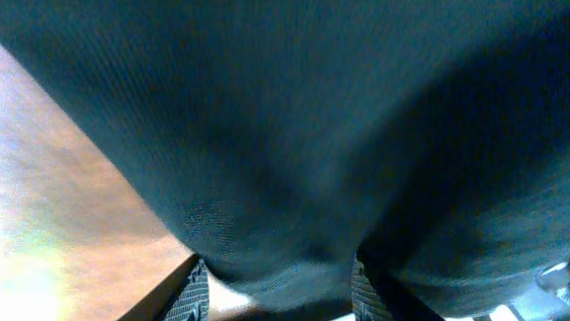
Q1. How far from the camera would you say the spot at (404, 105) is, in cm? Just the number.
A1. 8

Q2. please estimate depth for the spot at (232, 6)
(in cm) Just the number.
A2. 5

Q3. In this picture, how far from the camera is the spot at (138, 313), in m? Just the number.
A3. 0.06

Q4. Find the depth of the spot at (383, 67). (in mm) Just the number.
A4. 68

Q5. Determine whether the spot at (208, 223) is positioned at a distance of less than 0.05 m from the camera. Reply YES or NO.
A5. NO

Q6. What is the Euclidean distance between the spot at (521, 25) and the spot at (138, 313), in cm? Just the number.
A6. 9

